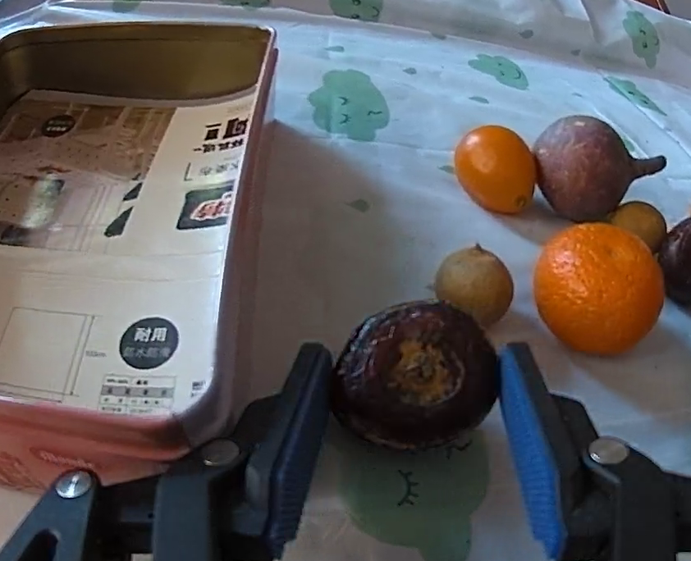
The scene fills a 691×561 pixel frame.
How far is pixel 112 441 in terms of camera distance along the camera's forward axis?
0.275ft

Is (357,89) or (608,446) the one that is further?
(357,89)

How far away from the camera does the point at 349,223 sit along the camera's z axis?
18.9cm

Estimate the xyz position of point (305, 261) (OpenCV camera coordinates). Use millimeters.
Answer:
(-14, -7, 174)

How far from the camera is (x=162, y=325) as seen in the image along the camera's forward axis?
0.469 feet

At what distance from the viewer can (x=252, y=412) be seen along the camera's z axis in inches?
3.72

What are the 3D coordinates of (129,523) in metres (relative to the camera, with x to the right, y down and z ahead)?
(-0.036, 0.040, 0.070)

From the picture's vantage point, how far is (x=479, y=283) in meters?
0.148

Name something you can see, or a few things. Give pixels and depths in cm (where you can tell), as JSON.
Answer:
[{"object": "pink tin", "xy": [19, 194], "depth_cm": 17.7}, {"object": "dark water chestnut", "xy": [417, 375]}, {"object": "counter", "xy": [429, 555], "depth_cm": 10.7}, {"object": "large mandarin", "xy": [597, 289], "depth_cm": 13.9}, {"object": "stem", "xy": [647, 168], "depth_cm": 18.6}, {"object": "printed paper sheet", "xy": [43, 235], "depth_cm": 16.4}]

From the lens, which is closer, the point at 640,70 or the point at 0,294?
the point at 0,294

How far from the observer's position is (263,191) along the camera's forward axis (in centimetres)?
19.6

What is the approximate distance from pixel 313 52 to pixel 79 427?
0.285 meters

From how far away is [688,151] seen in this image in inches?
11.00

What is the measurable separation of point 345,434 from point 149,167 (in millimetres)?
138

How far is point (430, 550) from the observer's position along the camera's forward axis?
0.108 m

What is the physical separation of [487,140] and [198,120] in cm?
13.3

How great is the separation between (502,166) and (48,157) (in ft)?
0.659

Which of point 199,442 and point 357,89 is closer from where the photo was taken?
point 199,442
